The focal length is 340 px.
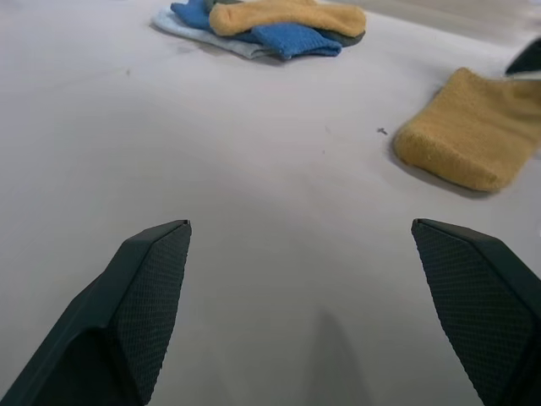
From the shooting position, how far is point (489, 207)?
191mm

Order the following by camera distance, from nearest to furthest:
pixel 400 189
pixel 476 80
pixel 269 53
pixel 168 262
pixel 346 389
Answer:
pixel 168 262 < pixel 346 389 < pixel 400 189 < pixel 476 80 < pixel 269 53

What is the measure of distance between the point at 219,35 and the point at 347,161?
0.223 m

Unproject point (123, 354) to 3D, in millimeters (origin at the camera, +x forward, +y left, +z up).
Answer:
(61, 27, -27)

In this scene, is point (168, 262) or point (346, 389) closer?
point (168, 262)

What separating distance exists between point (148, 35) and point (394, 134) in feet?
1.033

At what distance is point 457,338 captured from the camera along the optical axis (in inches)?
3.14

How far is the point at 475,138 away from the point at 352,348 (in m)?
0.181

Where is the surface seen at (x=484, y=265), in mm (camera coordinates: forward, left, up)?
(70, -44, -13)

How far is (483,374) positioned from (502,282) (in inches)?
0.83

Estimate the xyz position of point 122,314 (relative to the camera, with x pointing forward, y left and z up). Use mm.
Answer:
(60, 28, -20)

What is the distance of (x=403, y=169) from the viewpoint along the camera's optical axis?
0.215 m

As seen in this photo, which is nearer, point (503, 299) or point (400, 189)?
point (503, 299)

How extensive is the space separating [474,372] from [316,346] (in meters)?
0.059

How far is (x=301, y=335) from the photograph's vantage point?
126 mm

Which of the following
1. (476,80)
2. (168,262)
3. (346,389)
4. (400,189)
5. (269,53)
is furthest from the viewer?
(269,53)

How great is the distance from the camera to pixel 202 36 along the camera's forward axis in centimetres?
37.5

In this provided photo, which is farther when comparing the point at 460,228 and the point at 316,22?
the point at 316,22

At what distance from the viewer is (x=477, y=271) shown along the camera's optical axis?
0.072m

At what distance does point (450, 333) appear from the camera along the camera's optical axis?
0.272 ft

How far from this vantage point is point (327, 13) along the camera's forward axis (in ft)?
1.239

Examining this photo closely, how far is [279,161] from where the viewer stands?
0.708 ft
